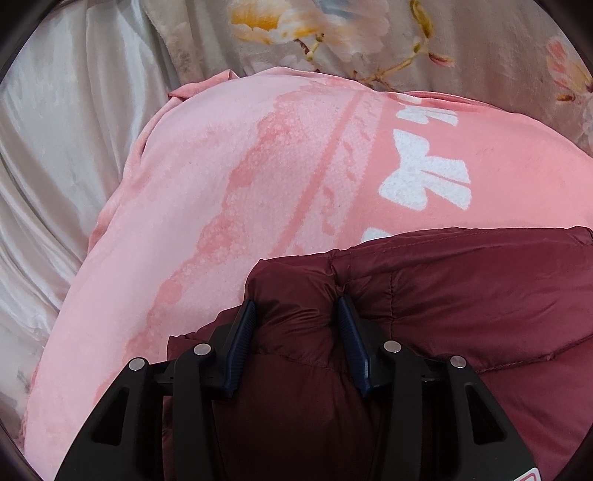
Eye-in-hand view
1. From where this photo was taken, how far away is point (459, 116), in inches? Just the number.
8.9
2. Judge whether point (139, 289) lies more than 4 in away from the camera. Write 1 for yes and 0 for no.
1
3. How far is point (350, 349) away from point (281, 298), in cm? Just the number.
4.8
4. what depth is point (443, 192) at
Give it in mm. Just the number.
170
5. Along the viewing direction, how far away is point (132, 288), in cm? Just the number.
17.1
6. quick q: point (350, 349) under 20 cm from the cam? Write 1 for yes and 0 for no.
1
